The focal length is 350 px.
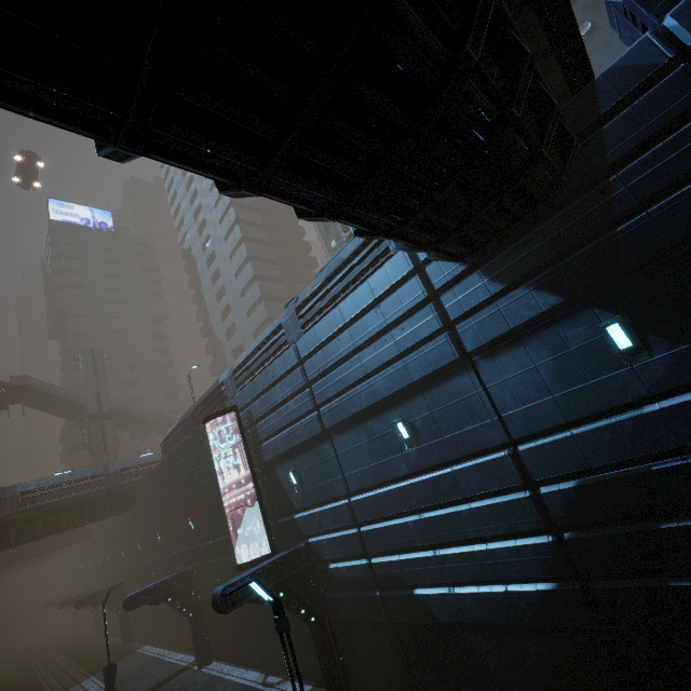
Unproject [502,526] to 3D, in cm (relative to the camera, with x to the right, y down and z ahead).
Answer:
(368, 424, 810)

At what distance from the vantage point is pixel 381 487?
36.0ft

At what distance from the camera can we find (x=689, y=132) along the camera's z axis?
230 inches

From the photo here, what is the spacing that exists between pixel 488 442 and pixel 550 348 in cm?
268

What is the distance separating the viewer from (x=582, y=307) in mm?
7125

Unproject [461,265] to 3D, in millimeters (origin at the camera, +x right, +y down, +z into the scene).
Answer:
(2924, -2026, 8703)

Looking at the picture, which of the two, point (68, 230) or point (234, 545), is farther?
point (68, 230)

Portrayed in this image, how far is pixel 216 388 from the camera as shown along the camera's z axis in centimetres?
1898

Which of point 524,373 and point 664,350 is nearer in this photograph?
point 664,350

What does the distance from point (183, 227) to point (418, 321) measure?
58.5 metres

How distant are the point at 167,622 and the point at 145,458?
40.6 feet

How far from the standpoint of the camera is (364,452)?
37.2ft

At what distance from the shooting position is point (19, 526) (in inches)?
947

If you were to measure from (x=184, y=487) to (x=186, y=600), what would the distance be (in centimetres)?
602

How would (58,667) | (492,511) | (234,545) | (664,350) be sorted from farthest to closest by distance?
(58,667) → (234,545) → (492,511) → (664,350)

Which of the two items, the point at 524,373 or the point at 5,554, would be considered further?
the point at 5,554

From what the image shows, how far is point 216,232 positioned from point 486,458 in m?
49.3

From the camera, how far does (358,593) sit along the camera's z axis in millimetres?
11398

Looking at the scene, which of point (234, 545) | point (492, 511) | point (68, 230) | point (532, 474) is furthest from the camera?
point (68, 230)

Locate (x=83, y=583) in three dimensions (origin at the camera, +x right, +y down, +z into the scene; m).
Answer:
(-35.07, 31.89, 46.28)

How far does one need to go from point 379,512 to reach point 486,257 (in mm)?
7994

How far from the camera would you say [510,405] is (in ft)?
26.7

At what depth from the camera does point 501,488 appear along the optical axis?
26.6ft
